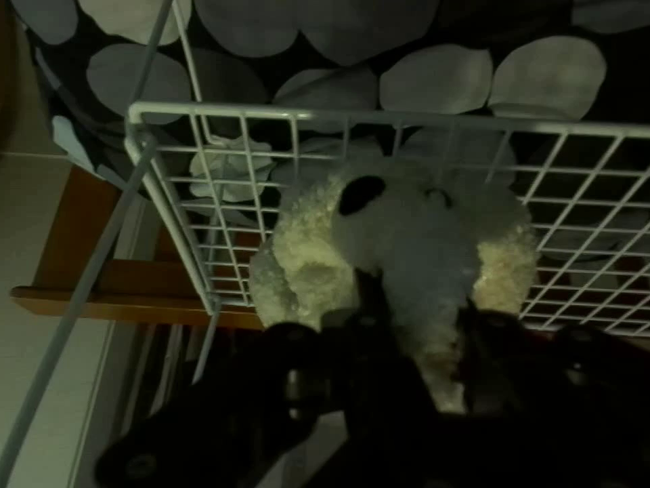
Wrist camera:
Find the depth of the surface at (128, 297). No need to be exact. Roughly 58 centimetres.
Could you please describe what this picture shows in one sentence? In a dimly lit scene, a dark gripper reaches toward a fluffy, pale stuffed animal at a white wire basket, with a dark fabric covered in pale round spots behind it.
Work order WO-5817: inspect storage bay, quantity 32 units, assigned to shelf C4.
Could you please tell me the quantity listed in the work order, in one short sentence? The quantity listed is 32 units.
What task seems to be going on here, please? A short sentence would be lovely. The gripper seems to be picking up or placing a stuffed animal at a wire basket.
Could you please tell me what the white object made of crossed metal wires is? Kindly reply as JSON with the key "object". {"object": "wire basket"}
